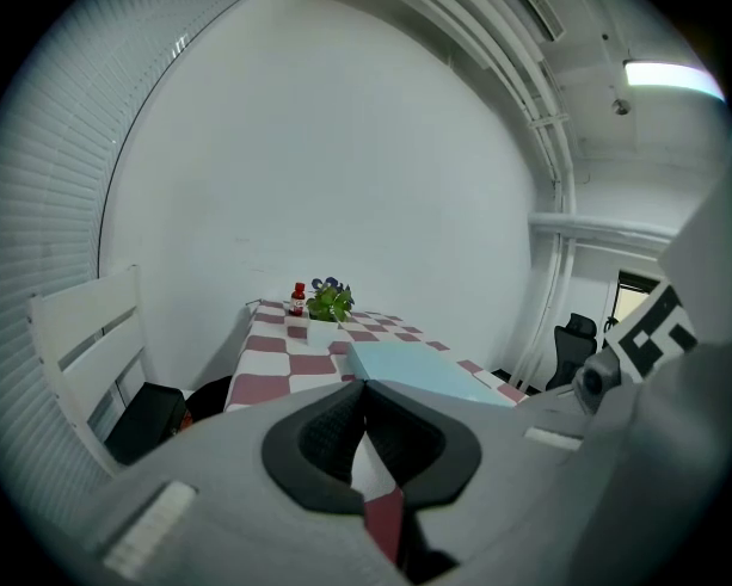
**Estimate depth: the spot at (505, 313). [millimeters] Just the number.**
1626

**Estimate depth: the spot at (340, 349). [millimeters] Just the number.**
405

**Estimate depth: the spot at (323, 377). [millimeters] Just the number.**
284

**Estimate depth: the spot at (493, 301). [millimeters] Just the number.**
1411

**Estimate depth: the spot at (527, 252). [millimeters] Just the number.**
1637

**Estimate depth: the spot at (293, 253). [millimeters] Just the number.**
634

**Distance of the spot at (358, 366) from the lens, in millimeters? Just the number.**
318

